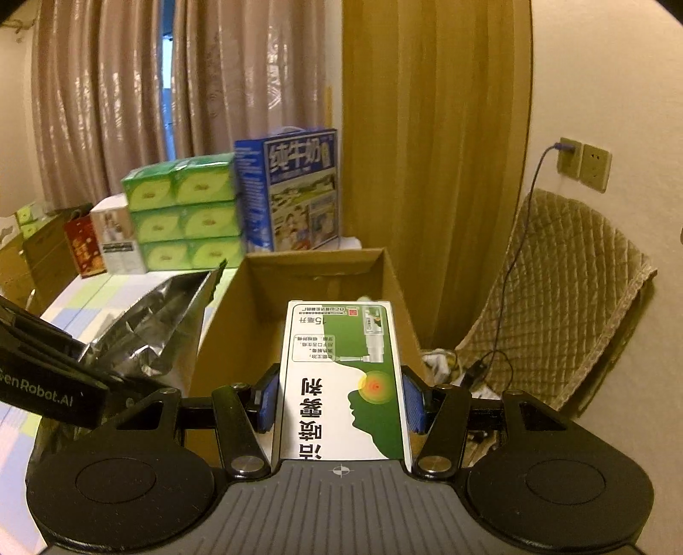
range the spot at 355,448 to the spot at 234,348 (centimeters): 32
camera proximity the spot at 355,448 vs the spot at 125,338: spot at 355,448
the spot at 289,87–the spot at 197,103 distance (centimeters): 46
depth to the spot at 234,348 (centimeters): 39
